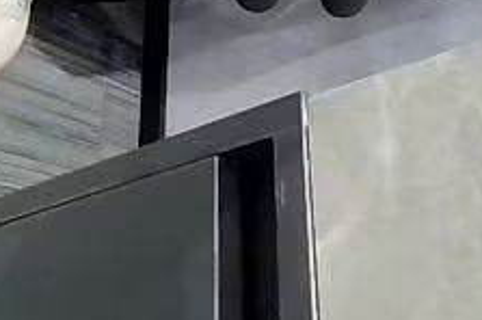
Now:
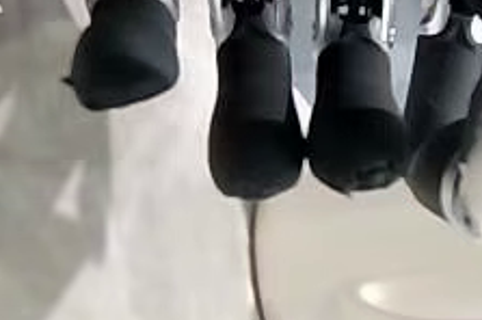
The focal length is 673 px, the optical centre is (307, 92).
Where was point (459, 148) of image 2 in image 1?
on the gripper
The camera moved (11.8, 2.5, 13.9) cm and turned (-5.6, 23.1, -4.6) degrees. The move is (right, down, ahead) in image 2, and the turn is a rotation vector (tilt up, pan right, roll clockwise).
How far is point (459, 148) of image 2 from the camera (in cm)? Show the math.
Match in image 1: it moves with the camera, so can't triangulate
Estimated depth ≈ 10.5 cm
